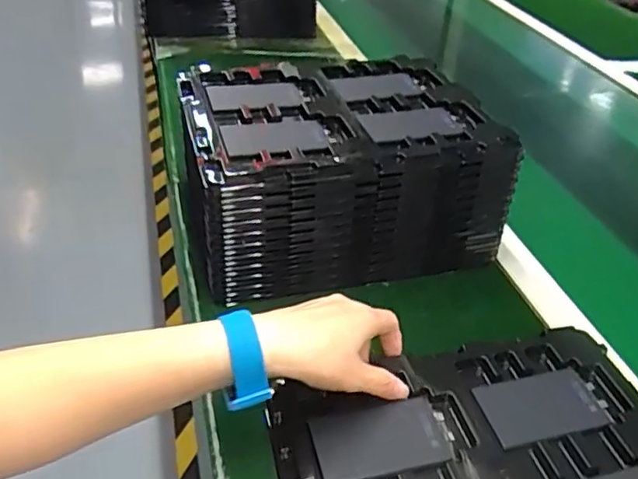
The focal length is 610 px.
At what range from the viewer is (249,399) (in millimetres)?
359

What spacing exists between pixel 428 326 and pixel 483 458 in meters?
0.129

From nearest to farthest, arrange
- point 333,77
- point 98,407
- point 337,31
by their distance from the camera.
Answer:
1. point 98,407
2. point 333,77
3. point 337,31

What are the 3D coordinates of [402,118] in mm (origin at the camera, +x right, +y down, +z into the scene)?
(72, -105, 525)

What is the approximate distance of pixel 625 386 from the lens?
1.440 ft

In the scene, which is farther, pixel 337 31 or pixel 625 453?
pixel 337 31

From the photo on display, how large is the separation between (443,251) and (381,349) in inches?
4.76

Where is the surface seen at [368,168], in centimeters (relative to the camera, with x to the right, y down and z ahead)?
(3.8, -5.4, 45.9)

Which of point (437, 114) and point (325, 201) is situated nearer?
point (325, 201)

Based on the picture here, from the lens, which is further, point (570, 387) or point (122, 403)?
point (570, 387)

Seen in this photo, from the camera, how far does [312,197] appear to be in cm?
45.9

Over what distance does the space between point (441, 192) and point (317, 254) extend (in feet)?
0.370

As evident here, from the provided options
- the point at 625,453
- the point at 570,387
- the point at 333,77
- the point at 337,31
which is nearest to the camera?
the point at 625,453

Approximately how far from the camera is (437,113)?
20.95 inches

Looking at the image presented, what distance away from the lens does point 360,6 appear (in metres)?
1.102

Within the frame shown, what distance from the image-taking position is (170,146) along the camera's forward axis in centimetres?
68.0

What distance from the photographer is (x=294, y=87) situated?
551 mm

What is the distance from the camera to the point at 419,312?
506 mm

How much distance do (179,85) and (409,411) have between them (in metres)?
0.350

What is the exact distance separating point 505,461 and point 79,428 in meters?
0.262

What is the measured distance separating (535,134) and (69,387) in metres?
0.728

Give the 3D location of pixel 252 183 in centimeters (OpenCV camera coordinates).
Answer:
(-4.8, -4.0, 43.9)

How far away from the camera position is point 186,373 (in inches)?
14.09
